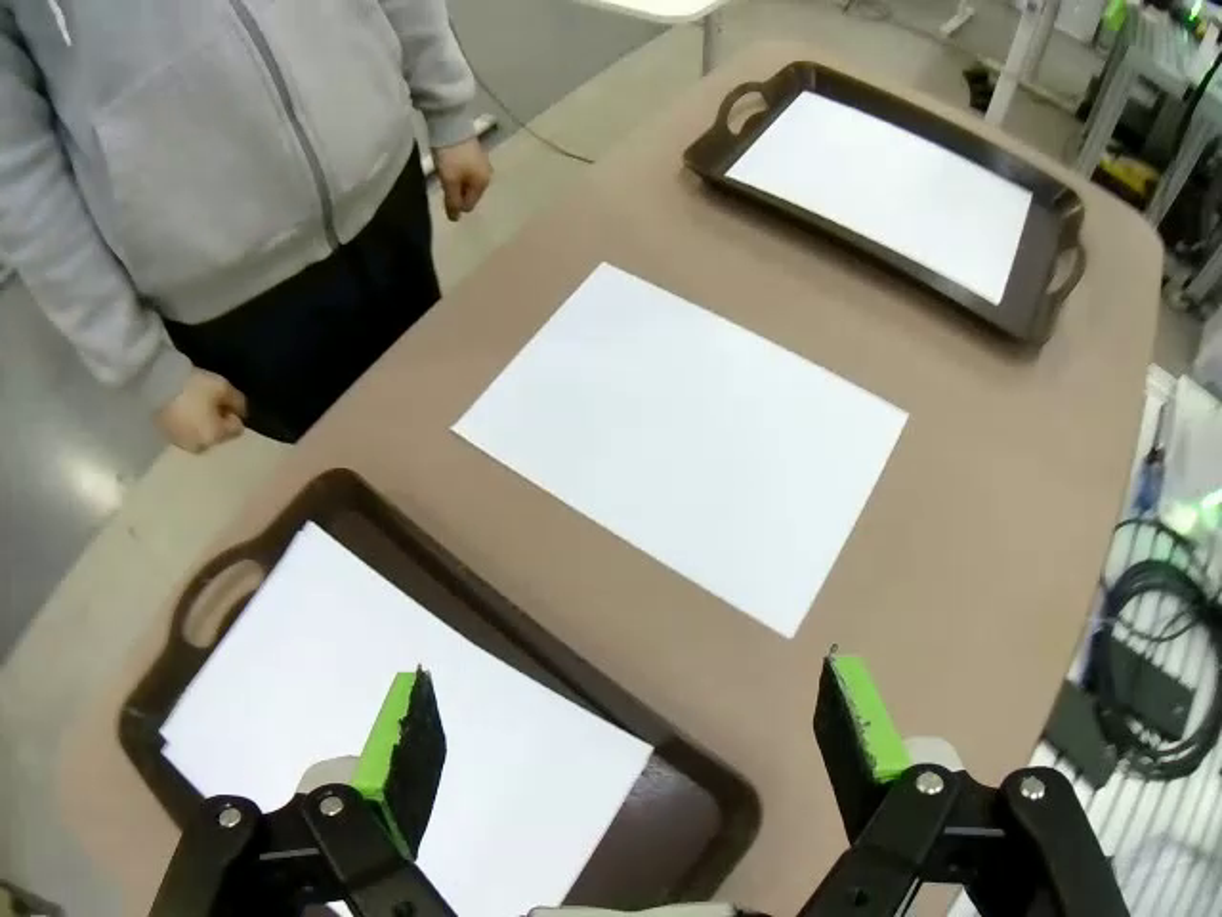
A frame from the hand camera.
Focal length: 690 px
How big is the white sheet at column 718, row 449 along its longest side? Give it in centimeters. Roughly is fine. 29
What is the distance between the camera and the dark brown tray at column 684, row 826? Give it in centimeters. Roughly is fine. 39
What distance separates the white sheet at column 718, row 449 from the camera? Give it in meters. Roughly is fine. 0.51
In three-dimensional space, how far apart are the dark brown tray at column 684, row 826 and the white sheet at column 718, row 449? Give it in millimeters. 270
